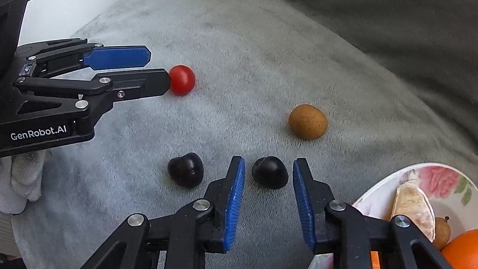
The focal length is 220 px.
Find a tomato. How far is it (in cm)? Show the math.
Position in the image: (183, 79)
Edges: (181, 64), (183, 95)
Size in pixels = sqrt((183 - 181)^2 + (95 - 64)^2) = 31 px
Physical size: about 2.6 cm
Depth = focal length * physical size / size in pixels = 220 * 2.6 / 31 = 18.5 cm
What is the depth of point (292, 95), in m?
0.178
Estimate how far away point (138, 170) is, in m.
0.142
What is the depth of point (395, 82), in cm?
18.9
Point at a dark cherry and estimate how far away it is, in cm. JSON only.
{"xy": [185, 170], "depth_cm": 13.0}
